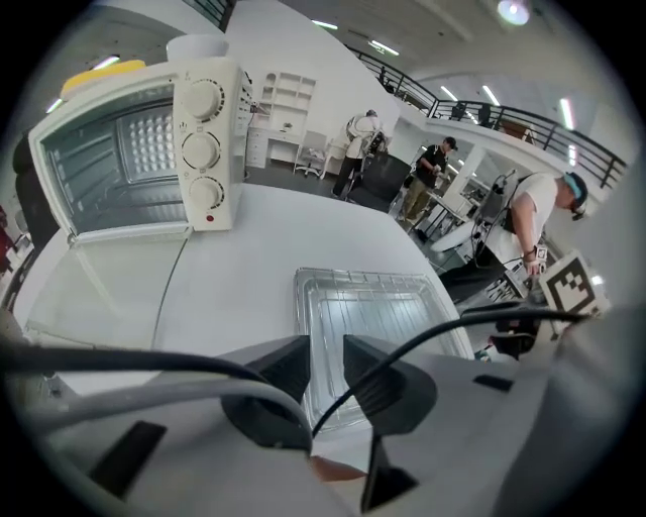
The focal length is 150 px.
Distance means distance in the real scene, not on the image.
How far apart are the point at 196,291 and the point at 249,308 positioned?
0.279 feet

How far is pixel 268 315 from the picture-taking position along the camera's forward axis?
0.638 feet

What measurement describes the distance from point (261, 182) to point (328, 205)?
2251mm

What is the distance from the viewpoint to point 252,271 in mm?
233

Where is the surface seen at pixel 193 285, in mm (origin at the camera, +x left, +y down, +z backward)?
(194, 39, -180)

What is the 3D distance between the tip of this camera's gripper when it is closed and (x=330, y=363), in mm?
100

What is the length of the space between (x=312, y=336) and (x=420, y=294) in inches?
10.41

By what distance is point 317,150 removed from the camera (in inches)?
107.82

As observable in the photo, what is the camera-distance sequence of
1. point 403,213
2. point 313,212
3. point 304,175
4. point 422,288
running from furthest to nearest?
1. point 304,175
2. point 403,213
3. point 313,212
4. point 422,288

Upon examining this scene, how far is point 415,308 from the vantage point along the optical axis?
0.277m

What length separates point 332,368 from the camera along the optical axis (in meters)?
0.167

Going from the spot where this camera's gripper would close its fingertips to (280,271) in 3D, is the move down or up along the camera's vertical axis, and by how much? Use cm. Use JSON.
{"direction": "up", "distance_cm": 3.2}

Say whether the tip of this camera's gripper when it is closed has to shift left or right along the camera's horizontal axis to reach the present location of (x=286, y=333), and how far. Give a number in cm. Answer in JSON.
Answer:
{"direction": "left", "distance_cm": 5.9}

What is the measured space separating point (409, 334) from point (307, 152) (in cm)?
344.3

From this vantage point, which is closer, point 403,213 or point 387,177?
point 387,177

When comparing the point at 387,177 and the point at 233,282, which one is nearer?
the point at 233,282

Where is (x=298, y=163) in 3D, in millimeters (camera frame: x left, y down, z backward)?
(560, -2008, -2843)

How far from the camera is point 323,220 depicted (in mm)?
402

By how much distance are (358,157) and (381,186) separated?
73.1cm

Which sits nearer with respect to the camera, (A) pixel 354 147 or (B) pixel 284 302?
(B) pixel 284 302

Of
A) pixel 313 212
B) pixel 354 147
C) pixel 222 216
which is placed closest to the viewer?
pixel 222 216

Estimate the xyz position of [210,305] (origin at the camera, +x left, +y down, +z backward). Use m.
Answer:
(0.157, 0.064, -0.174)

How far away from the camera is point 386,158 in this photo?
59.86 inches

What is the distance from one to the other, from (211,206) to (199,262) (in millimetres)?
93

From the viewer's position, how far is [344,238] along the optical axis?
37.2 centimetres

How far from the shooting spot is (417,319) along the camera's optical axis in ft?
0.855

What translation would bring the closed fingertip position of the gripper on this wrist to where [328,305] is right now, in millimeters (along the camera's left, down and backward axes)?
(2, 19, -119)
